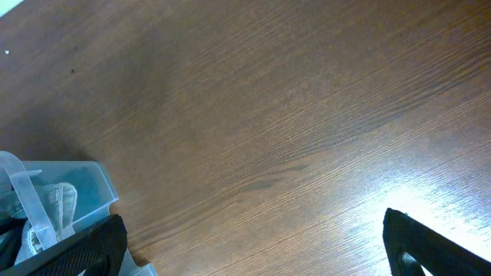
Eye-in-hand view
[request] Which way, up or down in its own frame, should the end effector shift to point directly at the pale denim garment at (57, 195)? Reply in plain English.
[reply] It's down.
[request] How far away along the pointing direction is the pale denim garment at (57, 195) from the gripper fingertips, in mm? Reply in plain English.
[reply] Around 149mm to go.
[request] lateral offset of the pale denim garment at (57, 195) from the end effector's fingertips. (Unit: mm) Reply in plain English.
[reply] That's 208mm left.
